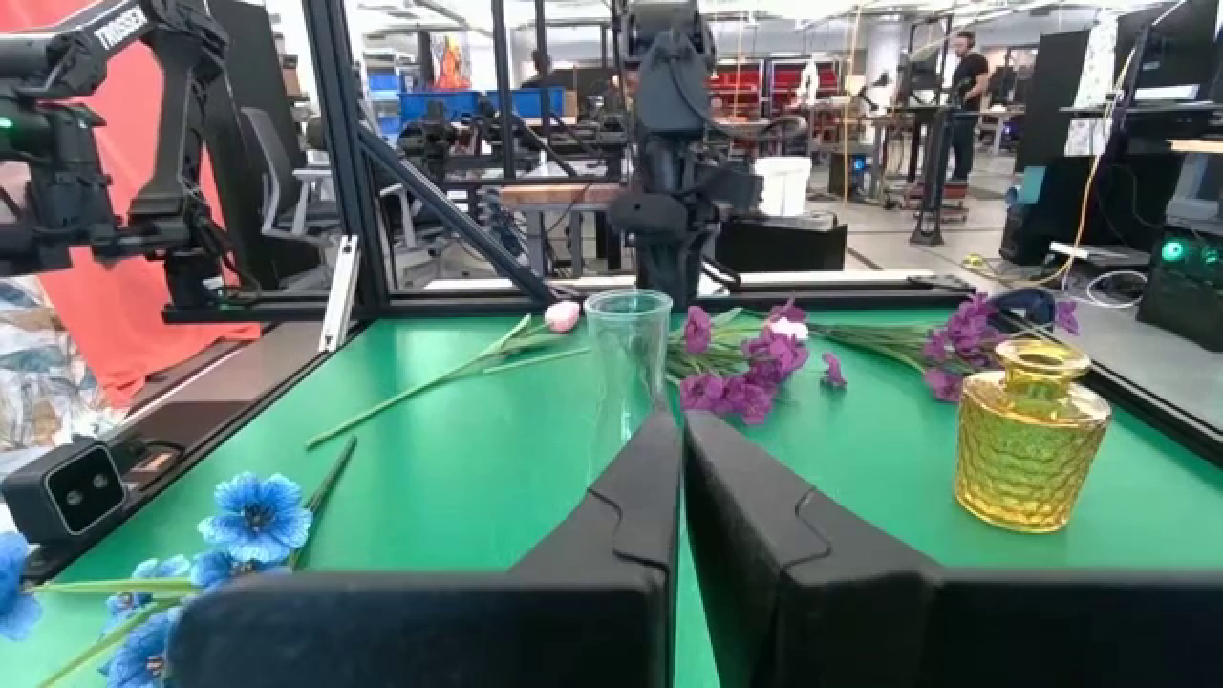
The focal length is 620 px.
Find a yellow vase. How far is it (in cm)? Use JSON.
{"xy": [1034, 417], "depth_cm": 33.0}
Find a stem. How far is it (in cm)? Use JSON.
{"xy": [111, 639], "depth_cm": 29.3}
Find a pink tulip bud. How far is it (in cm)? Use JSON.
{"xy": [562, 314], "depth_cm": 69.5}
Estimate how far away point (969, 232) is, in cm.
451.9
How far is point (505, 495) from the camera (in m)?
0.410
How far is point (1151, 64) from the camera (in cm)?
314.1
